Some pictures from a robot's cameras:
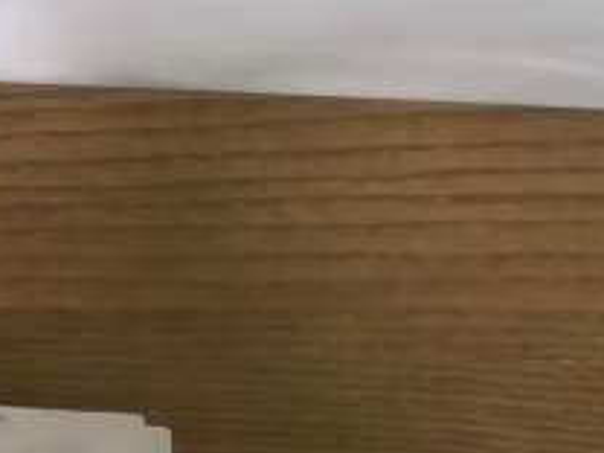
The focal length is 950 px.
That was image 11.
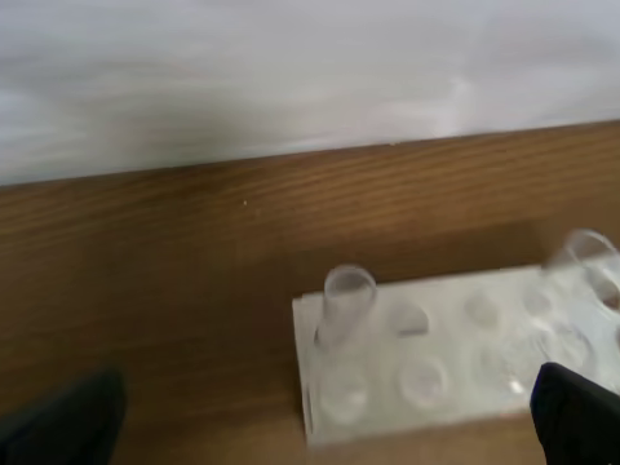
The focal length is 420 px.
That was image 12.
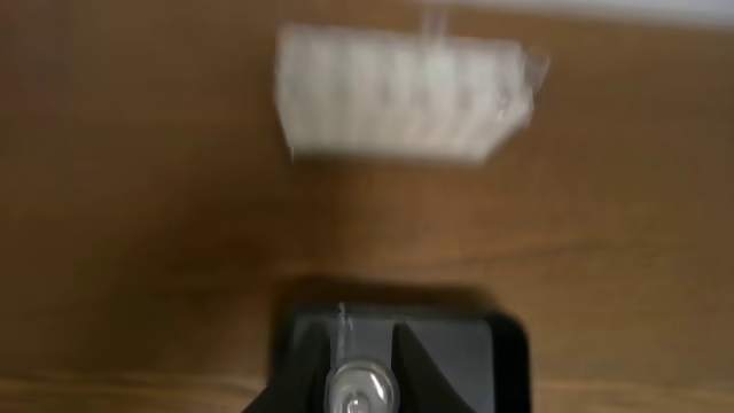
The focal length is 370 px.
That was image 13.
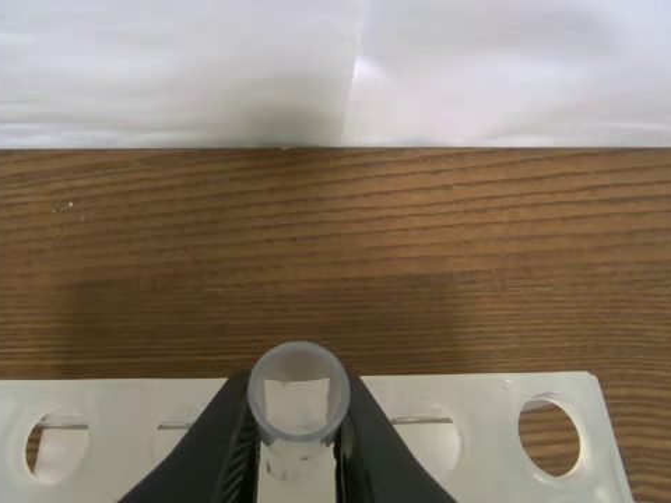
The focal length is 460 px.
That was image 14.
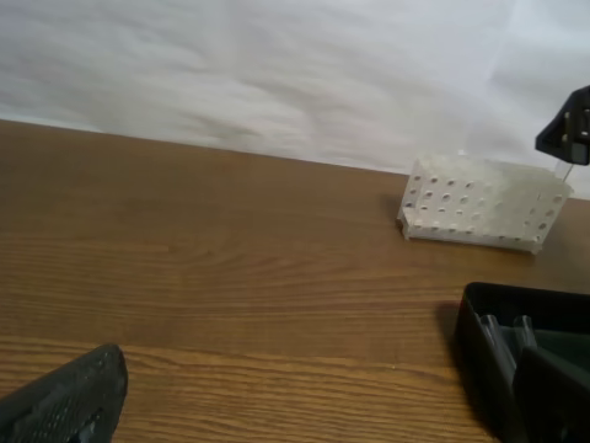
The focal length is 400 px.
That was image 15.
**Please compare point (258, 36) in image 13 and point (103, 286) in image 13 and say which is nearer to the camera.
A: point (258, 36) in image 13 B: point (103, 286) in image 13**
B

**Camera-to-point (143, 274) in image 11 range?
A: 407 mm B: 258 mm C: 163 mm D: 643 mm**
B

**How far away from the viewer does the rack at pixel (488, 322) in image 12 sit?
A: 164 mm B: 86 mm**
A

